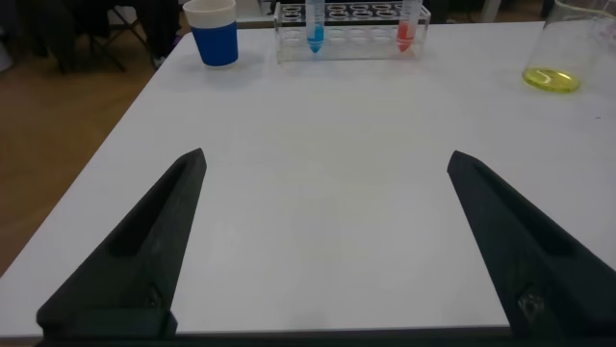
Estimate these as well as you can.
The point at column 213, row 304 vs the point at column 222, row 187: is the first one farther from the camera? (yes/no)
No.
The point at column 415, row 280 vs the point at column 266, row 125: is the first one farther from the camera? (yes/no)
No.
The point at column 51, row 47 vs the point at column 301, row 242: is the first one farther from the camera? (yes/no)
Yes.
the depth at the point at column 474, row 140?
356 mm.
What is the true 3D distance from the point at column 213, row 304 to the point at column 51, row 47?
2545 mm.
